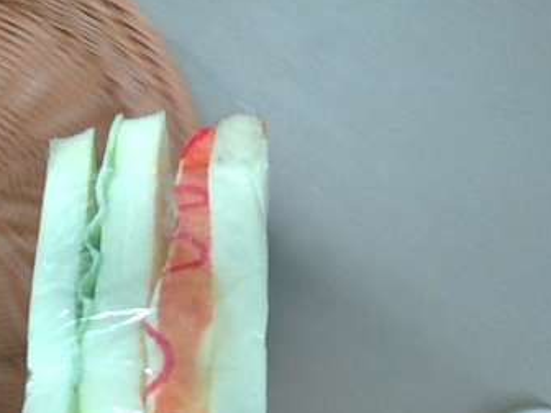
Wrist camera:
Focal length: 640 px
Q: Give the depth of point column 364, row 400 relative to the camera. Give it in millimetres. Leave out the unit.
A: 400
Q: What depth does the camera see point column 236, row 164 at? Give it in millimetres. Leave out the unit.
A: 130
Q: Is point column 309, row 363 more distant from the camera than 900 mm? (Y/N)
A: N.
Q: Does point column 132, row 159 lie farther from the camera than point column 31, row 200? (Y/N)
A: N.
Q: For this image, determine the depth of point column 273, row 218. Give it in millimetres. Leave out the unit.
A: 381
